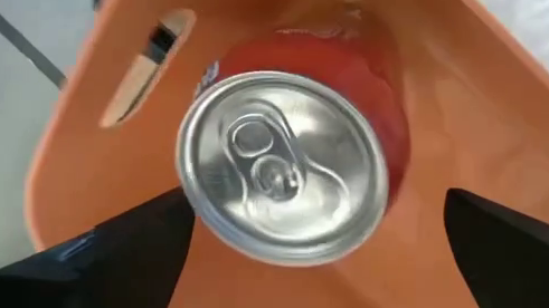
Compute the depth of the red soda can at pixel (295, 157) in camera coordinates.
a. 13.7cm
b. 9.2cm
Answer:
b
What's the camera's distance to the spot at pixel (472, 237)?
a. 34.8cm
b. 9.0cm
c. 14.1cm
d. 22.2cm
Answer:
b
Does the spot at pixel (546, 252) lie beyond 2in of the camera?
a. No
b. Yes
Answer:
b
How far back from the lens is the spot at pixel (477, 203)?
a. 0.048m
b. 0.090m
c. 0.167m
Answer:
b
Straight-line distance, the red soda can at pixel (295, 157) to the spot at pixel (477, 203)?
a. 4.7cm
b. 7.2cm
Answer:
a
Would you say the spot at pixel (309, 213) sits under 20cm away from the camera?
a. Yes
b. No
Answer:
a
